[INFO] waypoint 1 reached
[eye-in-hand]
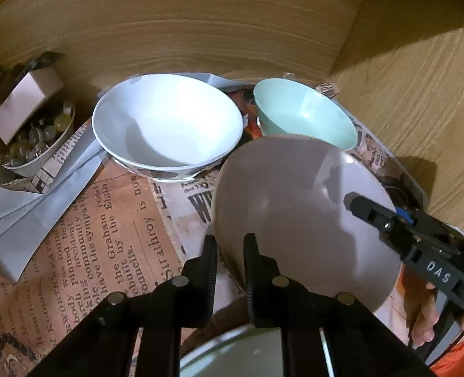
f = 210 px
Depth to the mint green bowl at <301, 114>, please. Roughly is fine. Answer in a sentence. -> The camera's distance to the mint green bowl at <301, 114> comes out to 291 mm.
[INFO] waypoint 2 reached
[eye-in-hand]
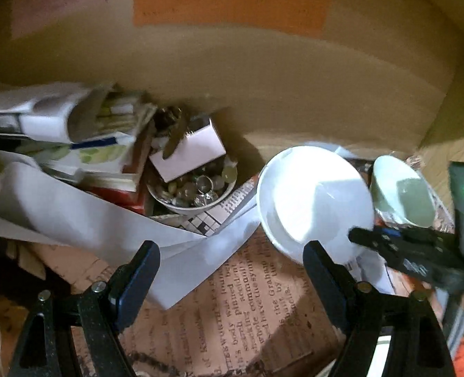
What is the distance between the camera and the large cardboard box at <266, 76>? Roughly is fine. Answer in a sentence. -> The depth of the large cardboard box at <266, 76> is 222 mm.
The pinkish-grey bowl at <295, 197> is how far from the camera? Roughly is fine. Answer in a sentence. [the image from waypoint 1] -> The estimated depth of the pinkish-grey bowl at <295, 197> from the camera is 193 mm.
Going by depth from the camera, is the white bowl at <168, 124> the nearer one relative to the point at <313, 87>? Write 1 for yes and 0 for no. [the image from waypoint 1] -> 1
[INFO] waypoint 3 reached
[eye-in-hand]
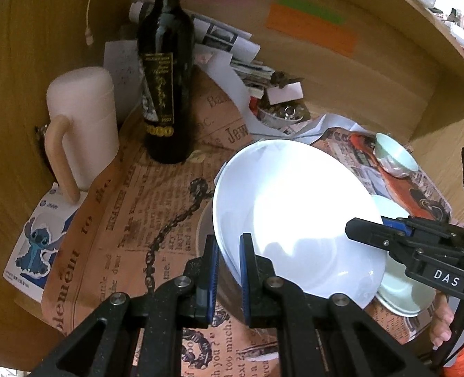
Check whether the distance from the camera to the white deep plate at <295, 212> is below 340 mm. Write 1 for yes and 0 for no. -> 1
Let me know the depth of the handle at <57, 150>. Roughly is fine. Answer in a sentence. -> From where the picture was taken, the handle at <57, 150> is about 141 mm away.
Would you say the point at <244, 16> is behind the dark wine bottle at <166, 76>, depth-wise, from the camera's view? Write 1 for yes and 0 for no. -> 1
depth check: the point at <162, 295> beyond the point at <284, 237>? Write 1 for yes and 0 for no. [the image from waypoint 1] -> 0
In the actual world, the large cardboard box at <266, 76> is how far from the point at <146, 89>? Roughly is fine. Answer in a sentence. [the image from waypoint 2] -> In the real scene, the large cardboard box at <266, 76> and the point at <146, 89> are separated by 142 mm, point to point.
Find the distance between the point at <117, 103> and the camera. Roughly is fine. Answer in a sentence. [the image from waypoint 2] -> As far as I can tell, the point at <117, 103> is 183 mm from the camera.
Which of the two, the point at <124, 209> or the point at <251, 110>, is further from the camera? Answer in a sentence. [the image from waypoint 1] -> Of the point at <124, 209> and the point at <251, 110>, the camera is farther from the point at <251, 110>.
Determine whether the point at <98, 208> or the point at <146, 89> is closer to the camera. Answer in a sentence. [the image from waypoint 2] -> Weighing the point at <98, 208> against the point at <146, 89> for camera distance, the nearer is the point at <98, 208>.
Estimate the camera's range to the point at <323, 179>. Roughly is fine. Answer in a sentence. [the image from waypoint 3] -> From where the picture was taken, the point at <323, 179> is about 178 mm away.
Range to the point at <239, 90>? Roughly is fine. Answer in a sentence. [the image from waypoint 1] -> The z-distance from the camera to the point at <239, 90> is 306 mm.
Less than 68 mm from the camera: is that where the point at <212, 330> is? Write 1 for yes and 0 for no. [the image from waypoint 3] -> 0
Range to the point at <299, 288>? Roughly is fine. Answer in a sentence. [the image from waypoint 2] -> Measured from the camera, the point at <299, 288> is 204 mm away.
